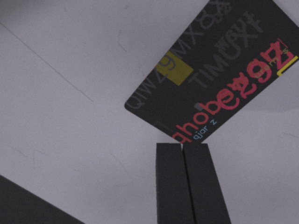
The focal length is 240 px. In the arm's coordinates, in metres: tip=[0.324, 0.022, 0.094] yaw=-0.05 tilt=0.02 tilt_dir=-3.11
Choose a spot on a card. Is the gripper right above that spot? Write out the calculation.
Card: pixel (216, 68)
Where the gripper would land: (176, 126)
Offset right in the picture ~ 0.017 m
Offset up in the picture ~ 0.038 m
Picture right, in the arm's axes = (cos(yaw), sin(yaw)) = (cos(-0.05), sin(-0.05)) = (0.999, -0.050)
Picture up, in the arm's axes = (-sin(yaw), cos(yaw)) = (0.050, 0.999)
Move = offset right * picture right + offset up * picture up = 0.017 * (0.999, -0.050) + 0.038 * (0.050, 0.999) = (0.019, 0.037) m
New position = tip + move = (0.324, 0.022) + (0.019, 0.037) = (0.343, 0.059) m
Length of the move = sqrt(0.019**2 + 0.037**2) = 0.042 m
Lined up (within 0.02 m)? 0.042 >= 0.02, so no
